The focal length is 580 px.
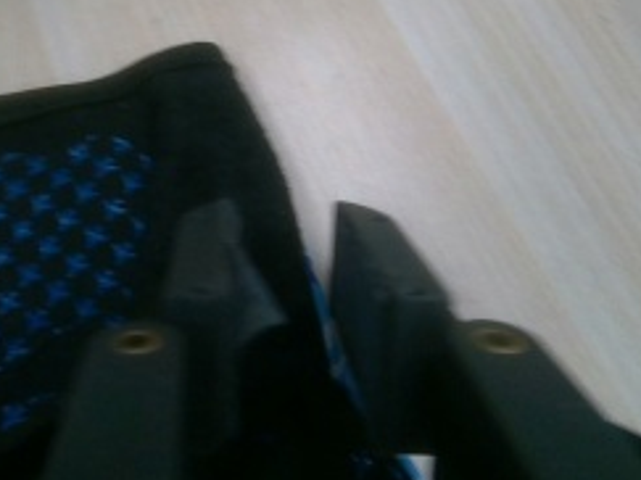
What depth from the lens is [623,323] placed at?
125 millimetres

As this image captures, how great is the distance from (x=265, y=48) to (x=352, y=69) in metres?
0.022

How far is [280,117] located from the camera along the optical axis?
0.133 meters

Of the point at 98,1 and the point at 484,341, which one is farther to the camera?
the point at 98,1

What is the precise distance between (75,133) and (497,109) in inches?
3.68

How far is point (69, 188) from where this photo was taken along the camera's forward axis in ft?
0.322

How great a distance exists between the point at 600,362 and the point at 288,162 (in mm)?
74

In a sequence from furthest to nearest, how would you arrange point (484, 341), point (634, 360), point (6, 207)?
point (634, 360), point (6, 207), point (484, 341)

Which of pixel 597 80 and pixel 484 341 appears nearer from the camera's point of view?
pixel 484 341

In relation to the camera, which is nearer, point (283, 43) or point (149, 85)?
point (149, 85)

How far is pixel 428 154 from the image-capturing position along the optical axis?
133 millimetres

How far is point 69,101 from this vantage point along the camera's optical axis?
4.21 inches

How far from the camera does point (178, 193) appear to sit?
10.0 cm

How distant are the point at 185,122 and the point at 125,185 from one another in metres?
0.017

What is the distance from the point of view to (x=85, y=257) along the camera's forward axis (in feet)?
0.309

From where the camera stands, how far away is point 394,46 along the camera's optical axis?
140 millimetres

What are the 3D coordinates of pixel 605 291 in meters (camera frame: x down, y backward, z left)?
(0.010, -0.127, -0.057)

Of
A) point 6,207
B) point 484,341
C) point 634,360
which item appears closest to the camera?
point 484,341

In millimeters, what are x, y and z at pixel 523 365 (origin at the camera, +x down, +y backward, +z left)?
(13, -66, -21)

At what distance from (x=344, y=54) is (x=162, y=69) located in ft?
0.155

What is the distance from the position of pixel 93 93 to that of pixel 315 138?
0.164 feet

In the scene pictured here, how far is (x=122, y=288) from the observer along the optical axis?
0.307ft

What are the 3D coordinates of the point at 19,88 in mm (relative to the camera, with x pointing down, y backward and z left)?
(-37, -130, 74)
